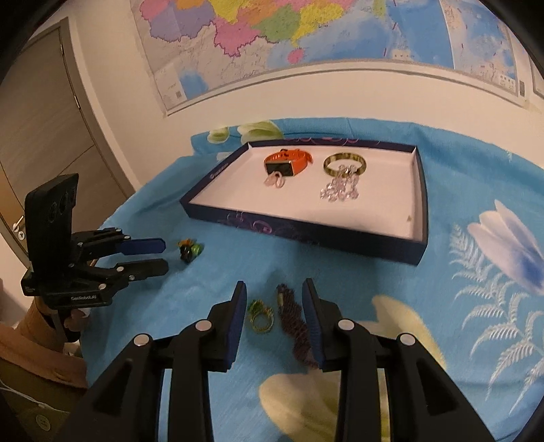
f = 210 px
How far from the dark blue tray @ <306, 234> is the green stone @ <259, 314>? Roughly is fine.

8 cm

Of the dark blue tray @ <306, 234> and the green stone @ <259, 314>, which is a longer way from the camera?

the dark blue tray

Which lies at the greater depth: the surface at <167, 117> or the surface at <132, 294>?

the surface at <167, 117>

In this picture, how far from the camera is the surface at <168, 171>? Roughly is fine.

48 cm

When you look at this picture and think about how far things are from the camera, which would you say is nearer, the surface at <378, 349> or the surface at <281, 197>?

the surface at <378, 349>

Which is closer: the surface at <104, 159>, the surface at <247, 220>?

the surface at <247, 220>

